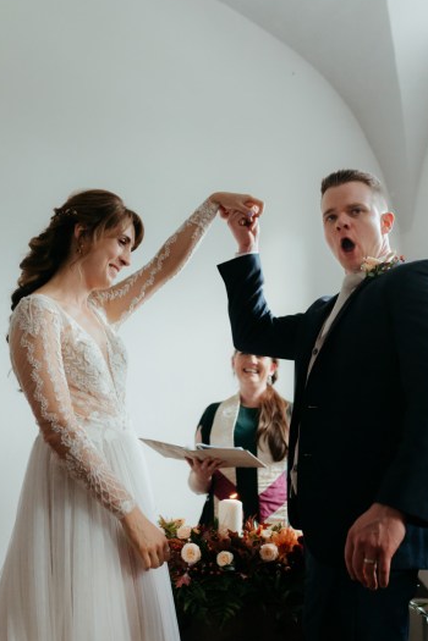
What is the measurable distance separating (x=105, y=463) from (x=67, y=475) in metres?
0.13

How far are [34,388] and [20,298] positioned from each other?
508 millimetres

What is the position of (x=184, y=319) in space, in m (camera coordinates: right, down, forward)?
(-0.18, -0.01, 4.78)

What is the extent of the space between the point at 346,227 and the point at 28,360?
38.1 inches

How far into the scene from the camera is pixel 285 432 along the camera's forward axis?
159 inches

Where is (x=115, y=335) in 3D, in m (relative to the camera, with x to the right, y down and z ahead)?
(-0.33, 0.05, 2.67)

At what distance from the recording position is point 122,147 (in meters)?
4.63

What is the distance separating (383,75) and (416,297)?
3.73m

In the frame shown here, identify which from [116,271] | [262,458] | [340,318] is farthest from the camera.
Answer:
[262,458]

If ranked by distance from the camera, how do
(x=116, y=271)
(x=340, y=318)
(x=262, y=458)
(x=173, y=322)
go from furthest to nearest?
(x=173, y=322) > (x=262, y=458) > (x=116, y=271) > (x=340, y=318)

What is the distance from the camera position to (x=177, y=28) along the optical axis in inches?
197

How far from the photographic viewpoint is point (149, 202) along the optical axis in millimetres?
4721

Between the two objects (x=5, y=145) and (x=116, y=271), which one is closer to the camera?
(x=116, y=271)

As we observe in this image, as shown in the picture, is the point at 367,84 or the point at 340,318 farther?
the point at 367,84

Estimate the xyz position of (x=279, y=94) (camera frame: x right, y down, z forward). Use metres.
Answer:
(0.44, -1.53, 5.43)

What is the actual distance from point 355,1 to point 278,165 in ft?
3.65

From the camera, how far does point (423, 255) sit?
5.31m

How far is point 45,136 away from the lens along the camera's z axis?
4295mm

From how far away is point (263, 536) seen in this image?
2.80 meters

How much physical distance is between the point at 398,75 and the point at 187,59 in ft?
4.39

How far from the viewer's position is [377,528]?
5.46 feet

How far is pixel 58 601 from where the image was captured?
2152mm

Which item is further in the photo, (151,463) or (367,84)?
(367,84)
